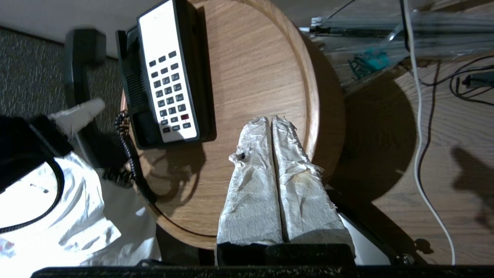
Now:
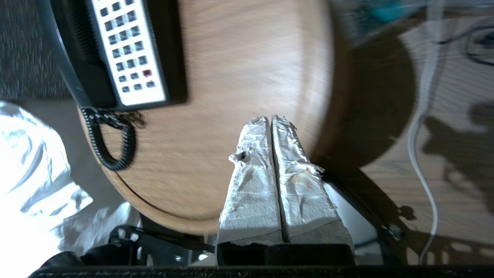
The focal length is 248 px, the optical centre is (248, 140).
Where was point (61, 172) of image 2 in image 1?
[96, 207]
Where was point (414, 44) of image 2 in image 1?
[406, 87]
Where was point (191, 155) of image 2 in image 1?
[216, 181]
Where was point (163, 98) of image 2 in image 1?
[195, 134]
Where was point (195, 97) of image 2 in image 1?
[220, 133]
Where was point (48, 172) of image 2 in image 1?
[85, 207]
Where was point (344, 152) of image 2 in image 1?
[354, 187]
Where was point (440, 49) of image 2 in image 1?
[430, 90]
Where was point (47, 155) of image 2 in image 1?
[86, 191]
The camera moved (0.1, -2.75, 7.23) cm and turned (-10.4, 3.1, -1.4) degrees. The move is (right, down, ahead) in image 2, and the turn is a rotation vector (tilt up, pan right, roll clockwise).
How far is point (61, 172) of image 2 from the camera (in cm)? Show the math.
In image 1: (96, 207)
Lens distortion: small
Corrected for the turn = (96, 207) rotated by (10.4, -3.1, 1.4) degrees = (81, 158)
Shift in x = 81 − 61 = 20 px
Pixels from centre = 81 − 248 = -167 px
Depth = (focal length × move right − pixels from centre × move ahead) / shift = (248 × 0.1 − (-167) × 7.23) / 20 = (24.8 − (-1207.41)) / 20 = 1232.21 / 20 = 61.6 cm
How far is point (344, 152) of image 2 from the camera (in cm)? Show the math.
In image 1: (354, 187)
Lens distortion: small
Corrected for the turn = (354, 187) rotated by (10.4, -3.1, 1.4) degrees = (336, 143)
Shift in y = 143 − 152 = -9 px, too small to triangulate
Estimated depth ≈ 79.8 cm
